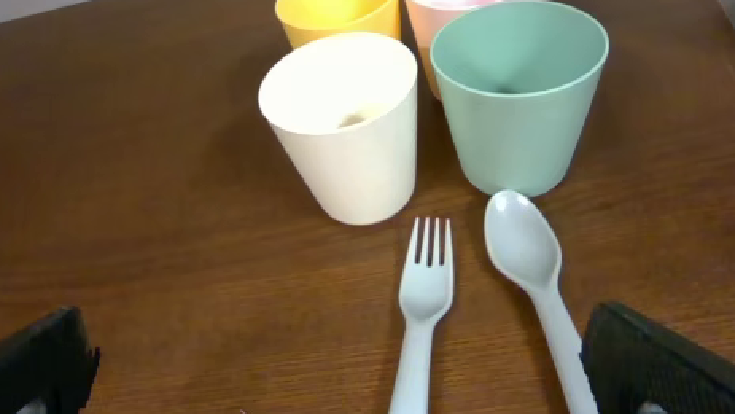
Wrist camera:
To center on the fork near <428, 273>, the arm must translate right.
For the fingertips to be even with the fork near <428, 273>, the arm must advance 0.131m.
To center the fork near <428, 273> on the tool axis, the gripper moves 0.042m to the right and 0.094m down.
